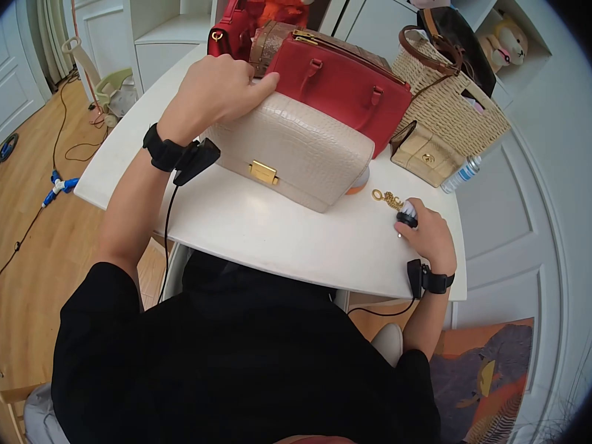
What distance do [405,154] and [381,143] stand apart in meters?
0.099

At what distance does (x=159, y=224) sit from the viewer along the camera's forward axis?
0.295 meters

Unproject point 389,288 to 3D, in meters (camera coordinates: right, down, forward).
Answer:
(0.172, 0.120, 0.382)

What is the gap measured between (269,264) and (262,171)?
5.48 inches

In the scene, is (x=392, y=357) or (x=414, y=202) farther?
(x=414, y=202)

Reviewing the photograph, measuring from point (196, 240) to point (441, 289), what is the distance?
0.406 m

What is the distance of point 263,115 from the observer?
253 mm

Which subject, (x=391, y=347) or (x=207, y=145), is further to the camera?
(x=391, y=347)

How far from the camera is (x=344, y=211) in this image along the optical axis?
0.413 meters

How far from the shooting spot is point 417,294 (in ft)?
1.196

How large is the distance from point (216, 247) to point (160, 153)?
0.545ft

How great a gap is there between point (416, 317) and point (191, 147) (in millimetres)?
471

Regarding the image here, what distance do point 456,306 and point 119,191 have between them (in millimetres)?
1517

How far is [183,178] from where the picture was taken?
26.9 cm

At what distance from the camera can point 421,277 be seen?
0.353 m

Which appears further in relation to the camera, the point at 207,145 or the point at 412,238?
the point at 412,238

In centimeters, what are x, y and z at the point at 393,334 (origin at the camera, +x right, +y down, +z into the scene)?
(19.8, 22.1, 38.4)

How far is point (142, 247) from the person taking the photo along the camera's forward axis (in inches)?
10.62

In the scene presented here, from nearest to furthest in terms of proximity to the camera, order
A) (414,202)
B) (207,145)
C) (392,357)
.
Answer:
(207,145), (392,357), (414,202)

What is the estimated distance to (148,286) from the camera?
851 millimetres

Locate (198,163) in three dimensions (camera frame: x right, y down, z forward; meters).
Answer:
(-0.122, -0.075, 0.262)

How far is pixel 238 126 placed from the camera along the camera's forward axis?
0.280 m

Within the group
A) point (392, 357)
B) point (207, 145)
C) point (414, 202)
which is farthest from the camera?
point (414, 202)
